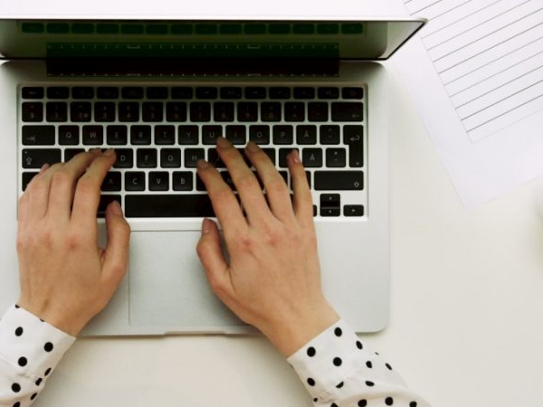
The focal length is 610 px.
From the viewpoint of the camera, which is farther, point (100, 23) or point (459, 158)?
point (459, 158)

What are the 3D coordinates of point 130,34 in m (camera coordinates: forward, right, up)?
(0.56, -0.13, 0.15)

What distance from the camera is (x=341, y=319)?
621mm

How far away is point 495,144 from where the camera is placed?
0.66m

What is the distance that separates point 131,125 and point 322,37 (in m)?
0.21

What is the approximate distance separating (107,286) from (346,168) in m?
0.27

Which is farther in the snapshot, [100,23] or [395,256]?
[395,256]

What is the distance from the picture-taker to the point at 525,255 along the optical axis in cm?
66

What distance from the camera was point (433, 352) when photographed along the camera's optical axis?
2.14 feet

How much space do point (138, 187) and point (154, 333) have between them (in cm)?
15

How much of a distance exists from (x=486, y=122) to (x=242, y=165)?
269 millimetres

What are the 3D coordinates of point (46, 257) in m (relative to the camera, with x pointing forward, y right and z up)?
(0.60, -0.22, -0.05)

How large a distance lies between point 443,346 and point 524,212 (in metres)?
0.17

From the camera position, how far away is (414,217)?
656 millimetres

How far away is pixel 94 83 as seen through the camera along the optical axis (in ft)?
2.05

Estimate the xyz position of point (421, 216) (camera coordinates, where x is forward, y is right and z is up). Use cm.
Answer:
(66, 16, -1)

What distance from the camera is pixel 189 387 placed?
2.13 feet

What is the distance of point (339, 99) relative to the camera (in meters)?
0.63

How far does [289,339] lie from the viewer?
0.61 metres

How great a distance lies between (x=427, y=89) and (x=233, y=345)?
1.13 ft
